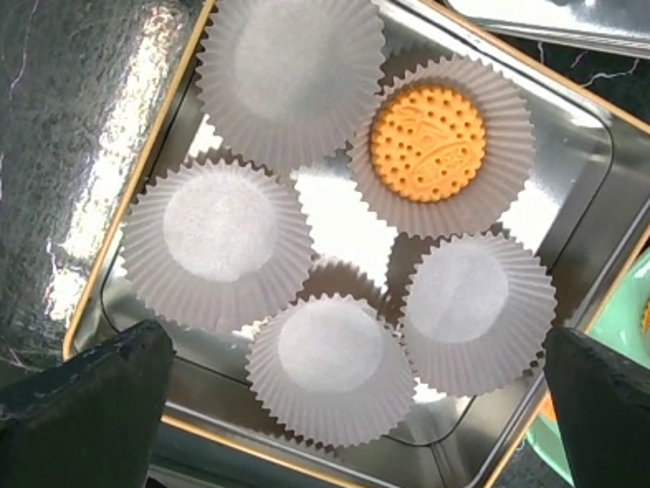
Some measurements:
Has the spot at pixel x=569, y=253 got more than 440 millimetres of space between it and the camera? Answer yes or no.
No.
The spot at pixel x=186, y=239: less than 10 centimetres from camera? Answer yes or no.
No.
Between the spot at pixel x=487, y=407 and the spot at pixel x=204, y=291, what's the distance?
About 14.1 centimetres.
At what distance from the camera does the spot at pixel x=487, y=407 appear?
About 29.8 centimetres.
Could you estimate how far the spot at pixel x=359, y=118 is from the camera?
About 24.3 centimetres.
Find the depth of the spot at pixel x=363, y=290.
About 29.6 centimetres.
